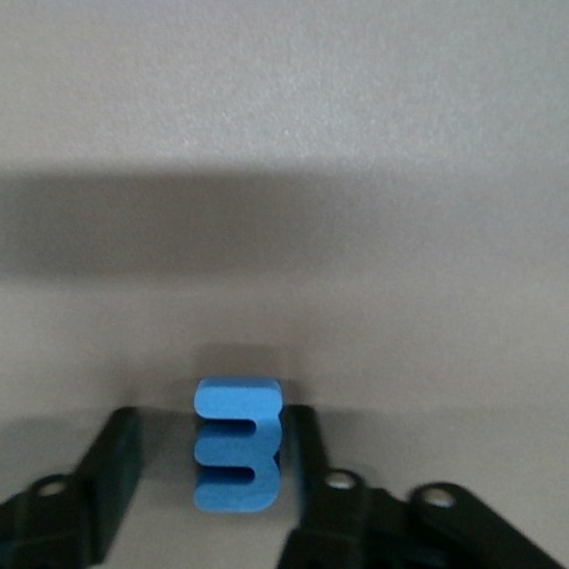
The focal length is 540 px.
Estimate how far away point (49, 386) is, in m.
0.148
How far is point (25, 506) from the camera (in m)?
0.108
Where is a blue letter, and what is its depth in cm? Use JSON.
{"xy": [238, 446], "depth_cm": 14.2}
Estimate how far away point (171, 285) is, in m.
0.146
